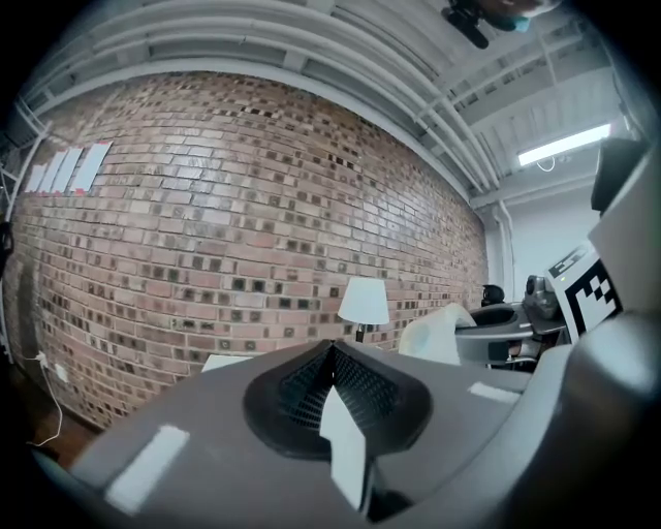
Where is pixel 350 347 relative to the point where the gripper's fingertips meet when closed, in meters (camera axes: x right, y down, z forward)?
(0.006, 0.001, -0.015)

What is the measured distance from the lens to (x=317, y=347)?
3.86 inches

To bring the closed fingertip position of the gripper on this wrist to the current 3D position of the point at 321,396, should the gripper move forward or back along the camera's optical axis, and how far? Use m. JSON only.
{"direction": "back", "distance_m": 0.026}

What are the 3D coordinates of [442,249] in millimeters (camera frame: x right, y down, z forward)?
(978, -137, 1173)

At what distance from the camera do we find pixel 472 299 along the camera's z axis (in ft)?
4.891

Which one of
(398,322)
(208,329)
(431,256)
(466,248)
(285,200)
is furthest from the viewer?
(466,248)

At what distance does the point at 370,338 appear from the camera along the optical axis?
0.764 m

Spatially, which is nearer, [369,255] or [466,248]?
[369,255]

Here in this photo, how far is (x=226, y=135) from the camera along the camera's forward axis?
52.4 centimetres

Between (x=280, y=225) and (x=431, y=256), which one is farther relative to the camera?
(x=431, y=256)

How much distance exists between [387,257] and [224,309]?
0.829m

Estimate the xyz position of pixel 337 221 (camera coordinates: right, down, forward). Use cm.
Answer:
(3.7, -21.0, 73.1)

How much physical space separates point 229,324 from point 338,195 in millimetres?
750

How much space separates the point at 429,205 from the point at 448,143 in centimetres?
89.2

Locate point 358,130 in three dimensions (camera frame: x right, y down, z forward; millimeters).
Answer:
(205, -940, 878)

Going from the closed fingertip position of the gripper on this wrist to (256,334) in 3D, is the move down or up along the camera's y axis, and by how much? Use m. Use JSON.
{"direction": "down", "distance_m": 0.213}

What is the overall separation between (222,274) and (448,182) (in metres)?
2.285

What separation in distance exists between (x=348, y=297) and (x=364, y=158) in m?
0.853

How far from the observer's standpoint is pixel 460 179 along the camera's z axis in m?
1.719

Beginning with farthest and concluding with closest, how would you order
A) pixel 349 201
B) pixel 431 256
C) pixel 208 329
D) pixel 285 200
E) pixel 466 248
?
1. pixel 466 248
2. pixel 431 256
3. pixel 349 201
4. pixel 285 200
5. pixel 208 329

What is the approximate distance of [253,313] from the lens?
0.544 m

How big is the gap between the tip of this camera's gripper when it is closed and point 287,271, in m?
0.535

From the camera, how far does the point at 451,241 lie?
4.225 feet

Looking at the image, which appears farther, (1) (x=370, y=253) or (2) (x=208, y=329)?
(1) (x=370, y=253)

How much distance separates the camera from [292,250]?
2.064 feet

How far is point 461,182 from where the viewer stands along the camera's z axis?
171.3cm

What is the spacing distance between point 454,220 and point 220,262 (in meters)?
2.028
